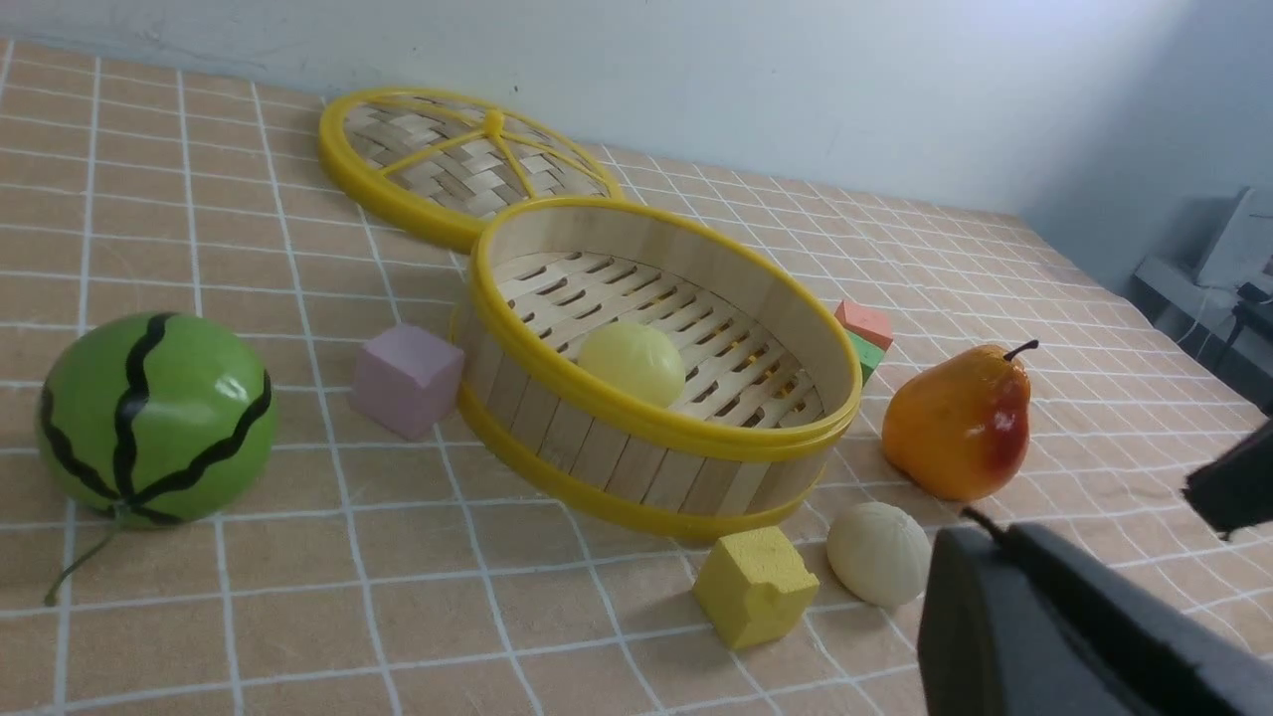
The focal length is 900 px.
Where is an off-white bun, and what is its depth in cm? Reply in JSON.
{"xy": [877, 540], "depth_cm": 42.3}
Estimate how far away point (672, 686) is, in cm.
35.2
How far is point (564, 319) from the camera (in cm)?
49.4
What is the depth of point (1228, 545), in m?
0.619
